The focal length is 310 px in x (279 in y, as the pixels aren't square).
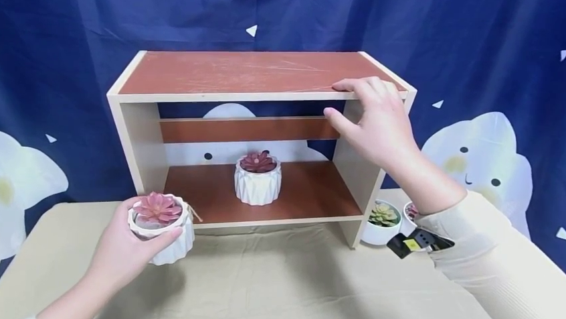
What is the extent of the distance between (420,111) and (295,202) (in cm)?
36.3

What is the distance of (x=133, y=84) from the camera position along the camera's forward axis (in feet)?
1.310

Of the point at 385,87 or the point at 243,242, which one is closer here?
the point at 385,87

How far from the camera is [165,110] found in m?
0.608

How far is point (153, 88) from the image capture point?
1.297 feet

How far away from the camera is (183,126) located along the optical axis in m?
0.629

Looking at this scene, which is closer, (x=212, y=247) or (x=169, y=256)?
(x=169, y=256)

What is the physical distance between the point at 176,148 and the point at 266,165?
250mm

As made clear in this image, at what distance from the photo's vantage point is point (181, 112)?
61.8 cm

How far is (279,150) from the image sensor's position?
28.75 inches

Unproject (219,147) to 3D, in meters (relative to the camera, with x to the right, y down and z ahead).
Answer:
(-0.146, -0.031, 0.712)

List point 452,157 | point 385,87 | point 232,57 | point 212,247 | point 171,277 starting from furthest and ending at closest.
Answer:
point 452,157 → point 212,247 → point 171,277 → point 232,57 → point 385,87

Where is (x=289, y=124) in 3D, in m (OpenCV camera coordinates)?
(0.013, -0.081, 0.647)

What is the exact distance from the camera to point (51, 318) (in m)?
0.342

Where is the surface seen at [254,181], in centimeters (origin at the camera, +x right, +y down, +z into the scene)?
(-5.3, 4.5, 57.1)

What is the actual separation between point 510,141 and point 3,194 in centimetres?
102.2

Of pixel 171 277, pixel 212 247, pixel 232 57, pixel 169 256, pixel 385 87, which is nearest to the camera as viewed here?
pixel 385 87

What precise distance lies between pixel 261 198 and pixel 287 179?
0.402 feet

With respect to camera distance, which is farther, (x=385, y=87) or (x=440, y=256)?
(x=385, y=87)

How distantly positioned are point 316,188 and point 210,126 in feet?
0.861

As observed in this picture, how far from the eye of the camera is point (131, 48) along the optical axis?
0.514 metres

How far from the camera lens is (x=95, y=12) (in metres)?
0.469

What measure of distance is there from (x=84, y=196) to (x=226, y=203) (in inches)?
14.55
